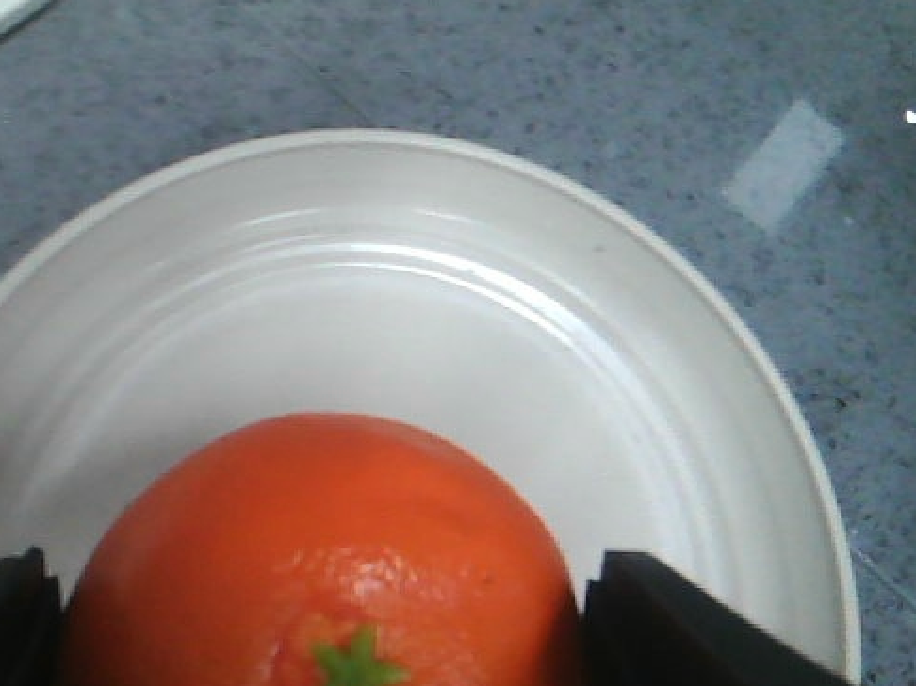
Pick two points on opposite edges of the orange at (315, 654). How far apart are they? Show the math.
True size ≈ 6.0 cm
Edge pixels: (63, 654), (579, 654)
Apparent size = 579 - 63 = 516 px
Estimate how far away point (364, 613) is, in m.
0.096
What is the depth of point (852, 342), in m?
0.247
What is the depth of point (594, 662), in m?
0.110
